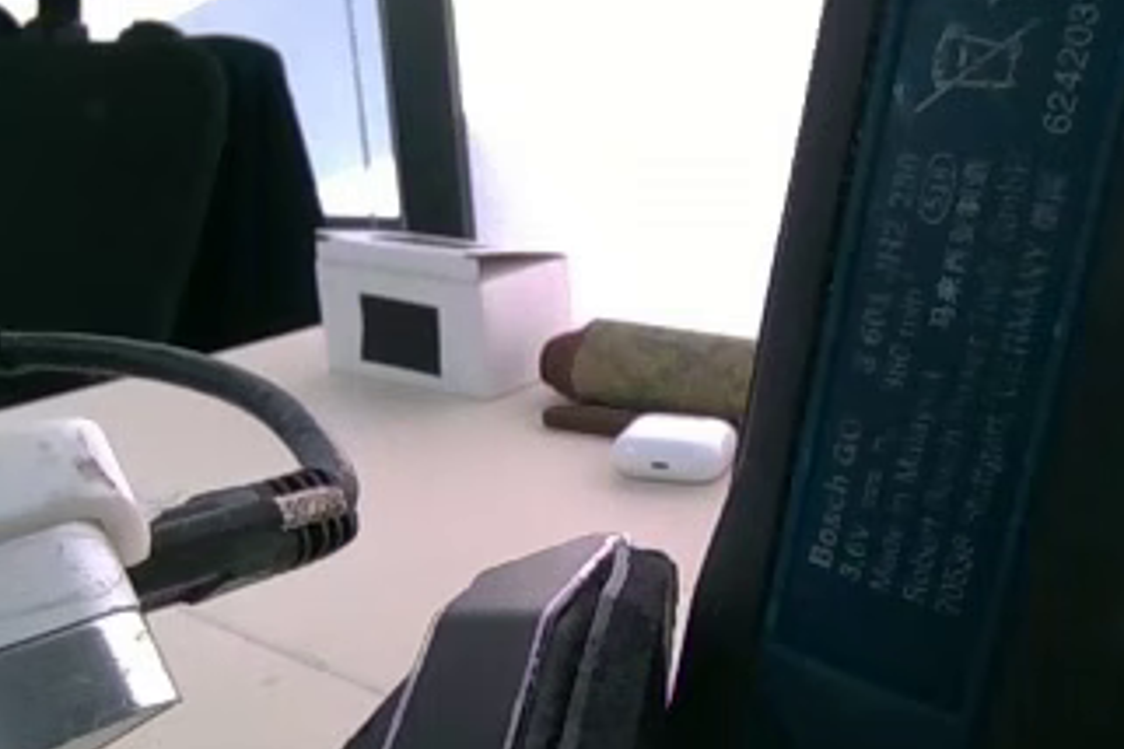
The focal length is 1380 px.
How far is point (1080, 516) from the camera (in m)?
0.069
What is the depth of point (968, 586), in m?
0.071
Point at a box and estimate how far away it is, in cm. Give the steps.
Position in the image: (418, 306)
Edge pixels: (429, 386), (450, 241)
Apparent size = sqrt((450 - 429)^2 + (386 - 241)^2) = 147 px
Physical size: about 8.0 cm
Depth = focal length * physical size / apparent size = 1380 * 8.0 / 147 = 75.1 cm
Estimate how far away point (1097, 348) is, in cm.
6.6
